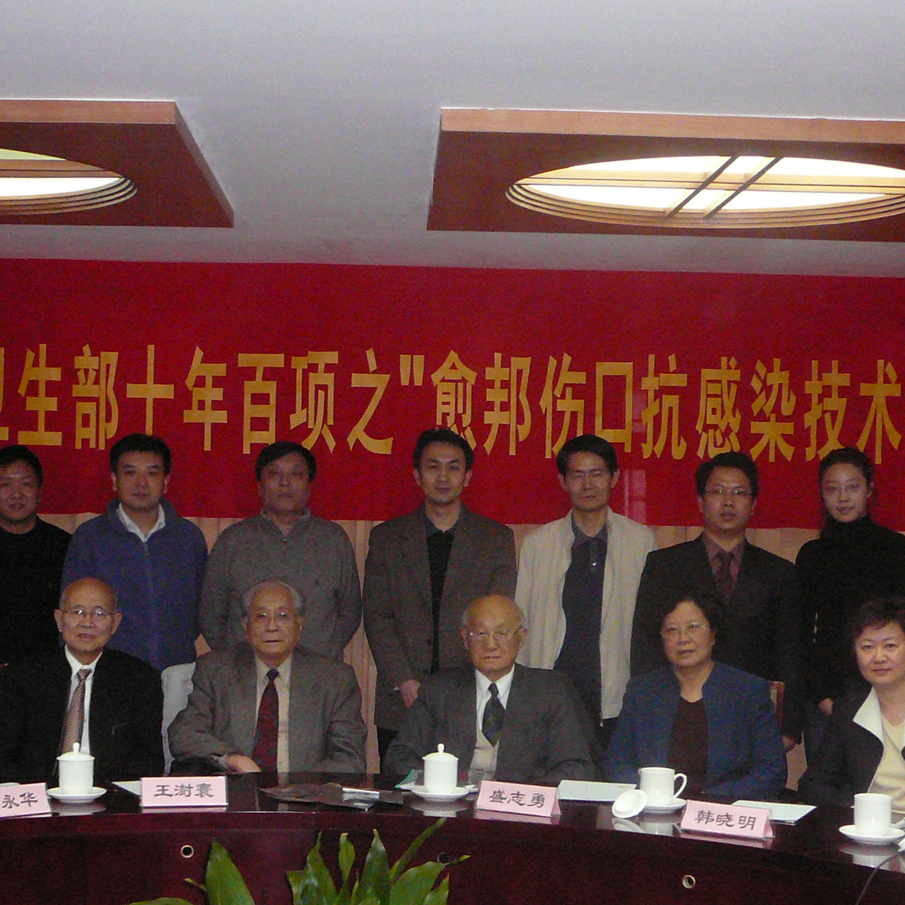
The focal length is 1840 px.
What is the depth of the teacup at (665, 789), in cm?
444.4
